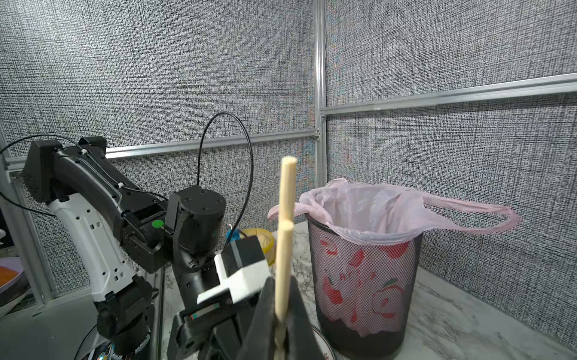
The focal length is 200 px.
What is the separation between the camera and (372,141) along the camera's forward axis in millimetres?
767

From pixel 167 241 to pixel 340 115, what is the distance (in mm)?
821

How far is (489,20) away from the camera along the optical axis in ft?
1.438

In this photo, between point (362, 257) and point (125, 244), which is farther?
point (362, 257)

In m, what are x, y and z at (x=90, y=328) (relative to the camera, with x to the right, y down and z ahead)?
(-0.470, 0.355, 0.495)

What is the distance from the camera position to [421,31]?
559 millimetres

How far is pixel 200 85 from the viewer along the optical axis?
716mm

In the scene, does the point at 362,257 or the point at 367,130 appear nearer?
the point at 362,257

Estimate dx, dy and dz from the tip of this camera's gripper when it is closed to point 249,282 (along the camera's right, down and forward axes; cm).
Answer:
(-2.8, 3.4, 7.4)

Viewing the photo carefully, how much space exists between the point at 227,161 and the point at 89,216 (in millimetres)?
483

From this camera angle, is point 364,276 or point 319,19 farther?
point 319,19

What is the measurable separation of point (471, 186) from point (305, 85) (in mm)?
679

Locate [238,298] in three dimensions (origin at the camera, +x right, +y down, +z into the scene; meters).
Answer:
(-0.036, 0.096, 0.167)

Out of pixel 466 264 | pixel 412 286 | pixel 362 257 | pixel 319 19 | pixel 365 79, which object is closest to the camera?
pixel 362 257

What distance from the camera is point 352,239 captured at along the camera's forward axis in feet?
1.017

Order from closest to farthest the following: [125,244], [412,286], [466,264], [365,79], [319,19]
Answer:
[125,244] → [412,286] → [466,264] → [365,79] → [319,19]

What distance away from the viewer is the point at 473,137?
1.627 ft

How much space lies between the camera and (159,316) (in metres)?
0.525

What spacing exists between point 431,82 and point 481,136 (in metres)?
0.182

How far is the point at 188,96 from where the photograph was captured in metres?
0.705

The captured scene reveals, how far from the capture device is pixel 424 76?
568 millimetres

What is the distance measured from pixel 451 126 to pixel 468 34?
0.649 ft

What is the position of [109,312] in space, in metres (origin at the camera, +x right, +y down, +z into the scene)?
(-0.332, 0.249, 0.389)

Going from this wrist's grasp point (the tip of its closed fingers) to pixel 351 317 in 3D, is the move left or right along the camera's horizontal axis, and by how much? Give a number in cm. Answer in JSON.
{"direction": "right", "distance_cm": 13.2}

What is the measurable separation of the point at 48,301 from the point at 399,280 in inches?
36.99

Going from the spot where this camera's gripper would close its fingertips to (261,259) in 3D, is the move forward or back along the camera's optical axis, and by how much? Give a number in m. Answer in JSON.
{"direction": "forward", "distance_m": 0.094}

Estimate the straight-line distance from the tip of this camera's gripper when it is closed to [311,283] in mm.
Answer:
567
